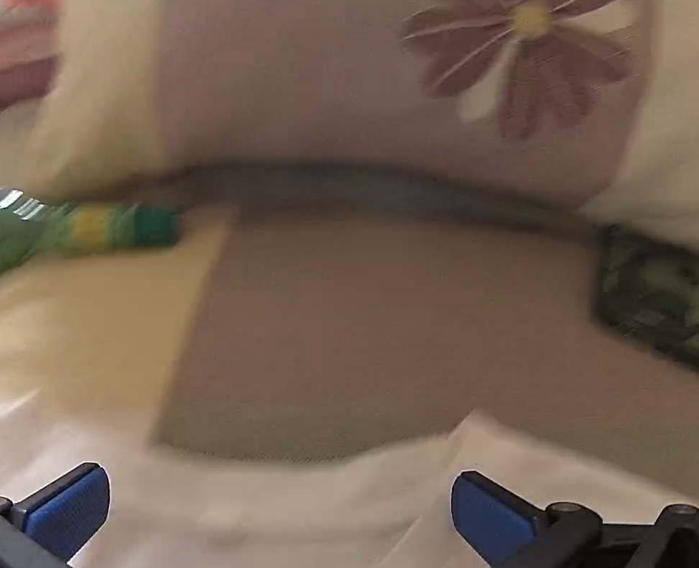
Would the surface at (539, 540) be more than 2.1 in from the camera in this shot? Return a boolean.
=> True
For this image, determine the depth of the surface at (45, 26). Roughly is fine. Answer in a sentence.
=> From where the picture was taken, the surface at (45, 26) is about 17 in away.
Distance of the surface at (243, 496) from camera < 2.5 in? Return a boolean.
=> False
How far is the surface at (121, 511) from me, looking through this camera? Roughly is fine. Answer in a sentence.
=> The z-distance from the camera to the surface at (121, 511) is 6 in.
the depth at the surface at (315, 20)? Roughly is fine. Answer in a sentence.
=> The camera sees the surface at (315, 20) at a depth of 9 in.
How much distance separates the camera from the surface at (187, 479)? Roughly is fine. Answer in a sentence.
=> Seen from the camera, the surface at (187, 479) lies at a depth of 6 in.
